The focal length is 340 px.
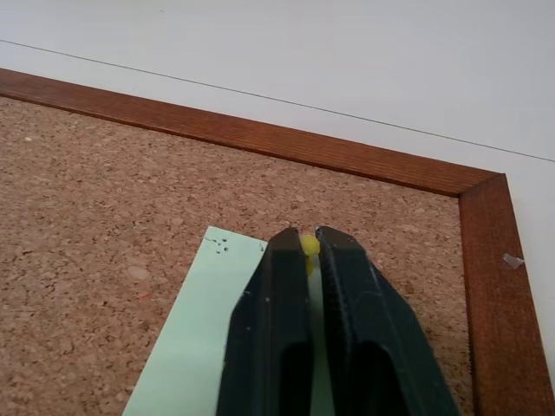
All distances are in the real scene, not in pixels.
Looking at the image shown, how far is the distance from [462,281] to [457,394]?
0.034 metres

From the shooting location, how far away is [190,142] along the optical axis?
0.140m

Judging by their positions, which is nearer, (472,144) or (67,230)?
(67,230)

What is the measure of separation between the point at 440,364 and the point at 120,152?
13.0 cm

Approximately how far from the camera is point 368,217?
0.119m

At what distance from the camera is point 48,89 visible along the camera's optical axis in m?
0.158

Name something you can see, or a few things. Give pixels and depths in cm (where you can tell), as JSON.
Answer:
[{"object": "thin pale green paper note", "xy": [186, 346], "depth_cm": 8.8}, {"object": "tiny yellow-headed pushpin", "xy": [308, 244]}]

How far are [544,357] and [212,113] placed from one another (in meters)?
0.140

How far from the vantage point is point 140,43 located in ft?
0.727

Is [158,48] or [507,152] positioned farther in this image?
[158,48]

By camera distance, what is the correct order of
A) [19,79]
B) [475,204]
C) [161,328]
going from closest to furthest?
[161,328] < [475,204] < [19,79]

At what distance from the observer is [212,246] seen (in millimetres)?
108

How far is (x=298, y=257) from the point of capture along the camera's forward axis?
3.10 inches

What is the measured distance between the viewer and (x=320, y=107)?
18.3cm

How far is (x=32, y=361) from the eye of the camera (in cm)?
8.4

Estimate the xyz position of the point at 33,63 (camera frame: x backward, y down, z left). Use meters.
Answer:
(-0.201, -0.088, 0.143)

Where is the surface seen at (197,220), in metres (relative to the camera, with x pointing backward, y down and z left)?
(-0.114, 0.003, 0.025)

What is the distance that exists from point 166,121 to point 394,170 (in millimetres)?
96
